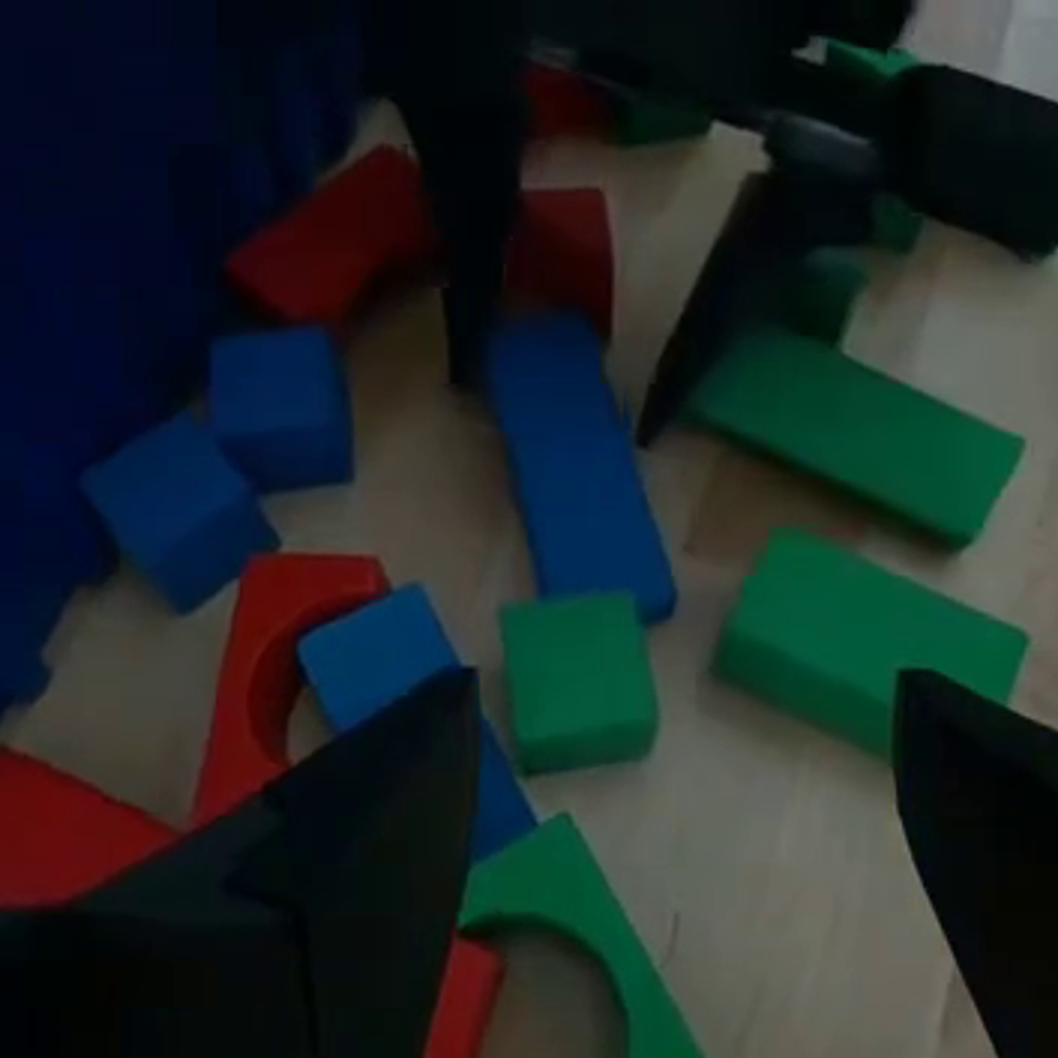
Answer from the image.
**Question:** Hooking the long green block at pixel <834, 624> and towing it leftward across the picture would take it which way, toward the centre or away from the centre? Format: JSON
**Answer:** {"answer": "toward the centre"}

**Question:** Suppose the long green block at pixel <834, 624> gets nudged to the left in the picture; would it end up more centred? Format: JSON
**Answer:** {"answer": "yes"}

